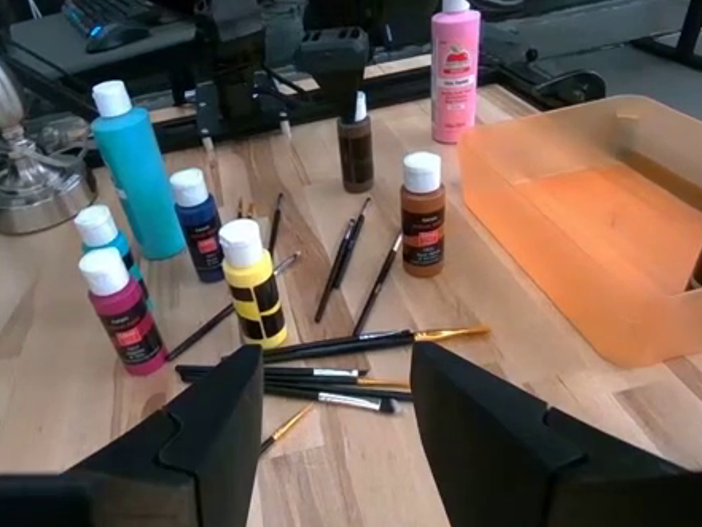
Would shifting the yellow bottle at pixel 245,255 to the left, in the camera's view, reduce its clearance from the brown bottle at pixel 422,191? Answer: no
If the yellow bottle at pixel 245,255 were moved halfway toward the brown bottle at pixel 422,191, would it then be left of the brown bottle at pixel 422,191 in the camera's view? Answer: yes
If this photo were printed mirror-reversed across a two-page spread, which page would the pink-red bottle at pixel 457,19 be on, left or right? Answer: left
After applying np.flipud to the image, which would appear lower, the pink-red bottle at pixel 457,19 or the brown bottle at pixel 422,191? Answer: the pink-red bottle
